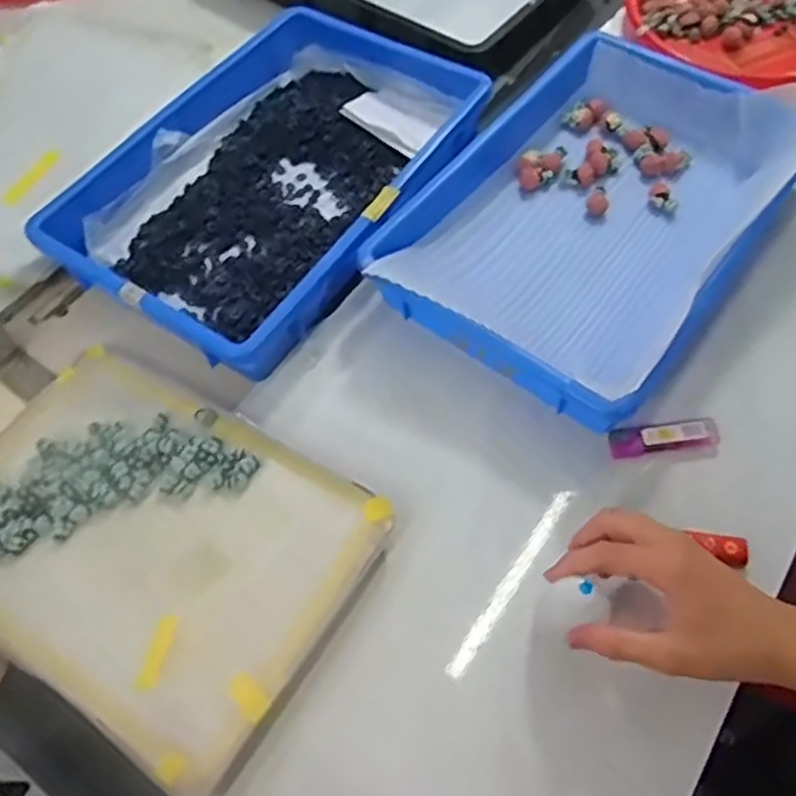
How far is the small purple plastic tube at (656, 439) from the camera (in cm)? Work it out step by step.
Edges: (609, 445), (717, 430)
Physical span ≈ 8.1 cm
Span in pixels = √((717 - 609)² + (445 - 430)²) = 109 px
Focal length ≈ 710 px
Depth = focal length × physical span / span in pixels = 710 × 8.1 / 109 = 52.8 cm
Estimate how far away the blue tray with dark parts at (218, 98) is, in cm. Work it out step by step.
Edges: (28, 235), (489, 80)
Physical span ≈ 44.0 cm
Span in pixels = √((489 - 28)² + (235 - 80)²) = 486 px
Depth = focal length × physical span / span in pixels = 710 × 44.0 / 486 = 64.3 cm
